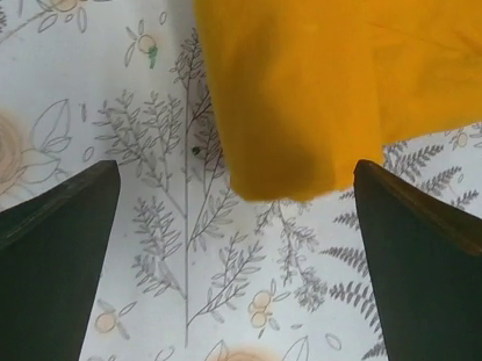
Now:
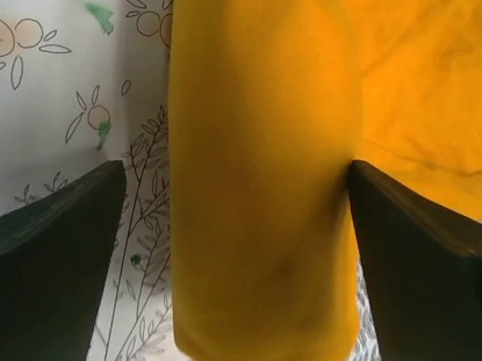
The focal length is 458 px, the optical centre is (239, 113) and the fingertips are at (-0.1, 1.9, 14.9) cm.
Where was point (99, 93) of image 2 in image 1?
[143, 25]
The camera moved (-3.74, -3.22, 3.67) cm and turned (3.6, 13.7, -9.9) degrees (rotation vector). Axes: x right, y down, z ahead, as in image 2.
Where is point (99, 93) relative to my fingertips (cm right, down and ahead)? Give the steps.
Match in image 1: (143, 25)
Lens distortion: small
With the camera's turn undone = (143, 25) rotated by (-3.6, -13.7, 9.9) degrees = (39, 23)
Parallax in y = 23 - 93 = -70 px
Pixels from centre = 23 - 113 = -90 px
Depth = (focal length × move down - pixels from centre × move ahead) / parallax = (458 × (-3.22) - (-90) × 3.67) / (-70) = (-1474.76 - (-330.3)) / (-70) = -1144.46 / (-70) = 16.3 cm
Right of the camera = (x - centre x) × depth / focal length = (99 - 239) × 16.3 / 458 = -5.0 cm
Down from the camera = (y - centre y) × depth / focal length = (93 - 113) × 16.3 / 458 = -0.7 cm
Offset = (right, down, depth) - fingertips = (-5.0, -0.7, 16.3) - (-0.1, 1.9, 14.9) = (-4.9, -2.6, 1.4) cm
Between the fingers? no
